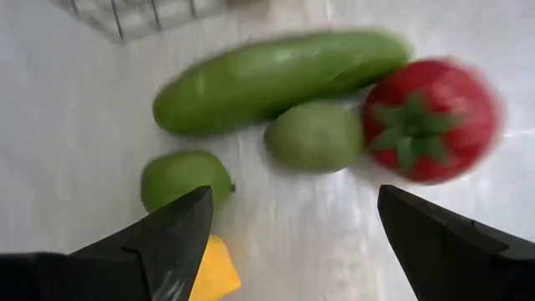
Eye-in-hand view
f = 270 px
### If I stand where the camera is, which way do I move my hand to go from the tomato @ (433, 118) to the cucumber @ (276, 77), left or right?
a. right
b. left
b

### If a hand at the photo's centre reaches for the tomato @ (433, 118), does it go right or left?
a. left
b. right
b

